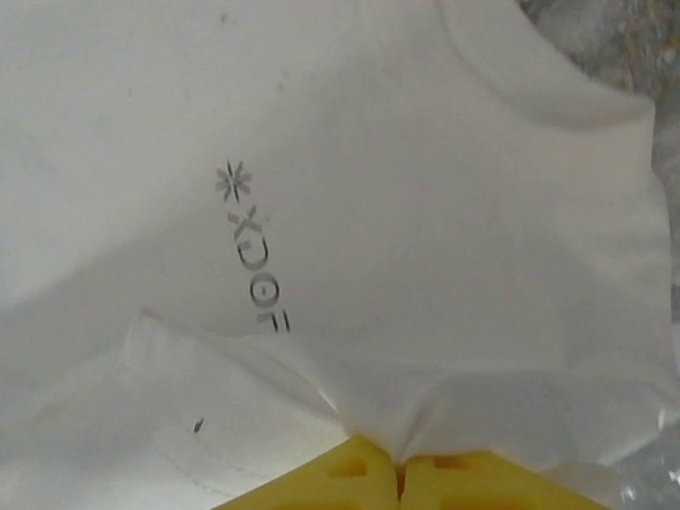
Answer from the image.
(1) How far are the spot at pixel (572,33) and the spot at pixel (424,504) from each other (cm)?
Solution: 20.8 cm.
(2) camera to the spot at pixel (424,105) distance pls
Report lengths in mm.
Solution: 243 mm.
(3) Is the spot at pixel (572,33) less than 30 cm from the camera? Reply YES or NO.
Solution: YES.
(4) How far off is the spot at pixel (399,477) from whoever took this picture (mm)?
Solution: 78 mm.
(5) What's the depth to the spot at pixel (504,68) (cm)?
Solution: 23.0 cm.
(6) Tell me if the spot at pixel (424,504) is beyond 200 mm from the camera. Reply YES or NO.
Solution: NO.
